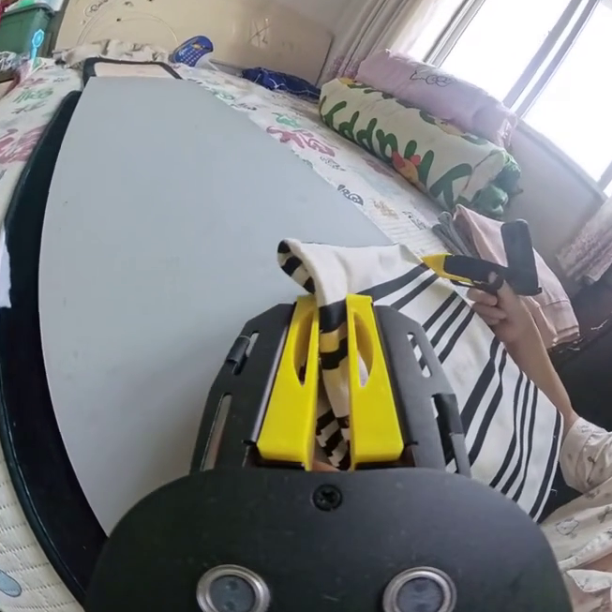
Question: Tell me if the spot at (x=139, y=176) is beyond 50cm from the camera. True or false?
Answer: False.

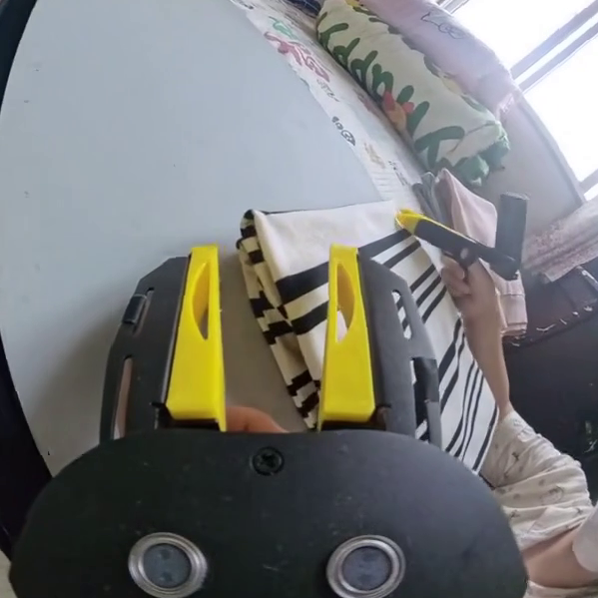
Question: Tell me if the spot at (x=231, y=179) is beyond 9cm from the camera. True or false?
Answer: True.

